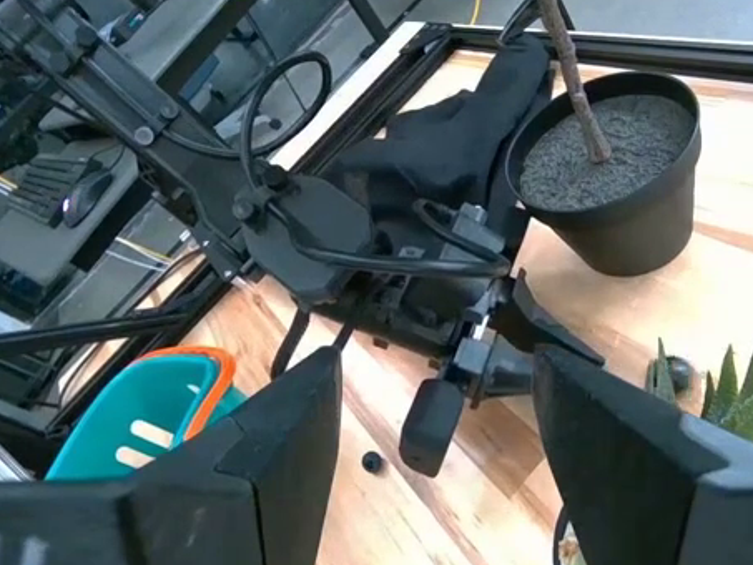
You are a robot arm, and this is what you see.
> Does the small dark round fruit near column 373, row 462 lie left or right of the jaws? Reply in plain English.
To center on the small dark round fruit near column 373, row 462, the arm must translate left.
> What's the distance from my viewpoint to the small dark round fruit near column 373, row 462? Reply in plain English.
The small dark round fruit near column 373, row 462 sits 41.0 cm from the camera.
> How much higher or lower than the tool line is the small dark round fruit near column 373, row 462, as seen by the wrist camera? Reply in plain English.
To line the gripper up with the small dark round fruit near column 373, row 462 in its own frame, it must move 22.3 cm down.
